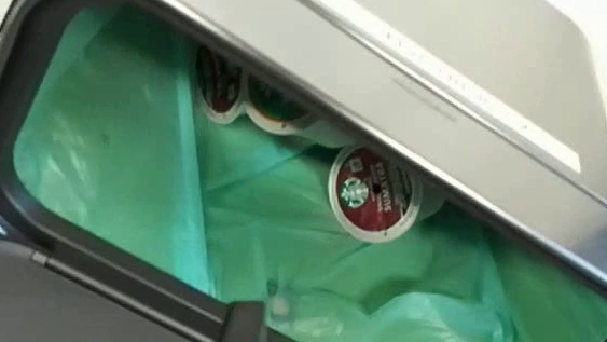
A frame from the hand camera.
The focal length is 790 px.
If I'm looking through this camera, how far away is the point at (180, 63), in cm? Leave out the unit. 35.1
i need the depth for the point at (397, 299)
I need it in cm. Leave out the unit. 35.2
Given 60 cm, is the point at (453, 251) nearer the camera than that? Yes.
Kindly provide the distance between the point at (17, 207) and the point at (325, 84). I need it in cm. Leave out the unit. 11.9
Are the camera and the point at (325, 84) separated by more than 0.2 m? Yes.
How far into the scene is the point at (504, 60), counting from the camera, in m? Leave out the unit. 0.326
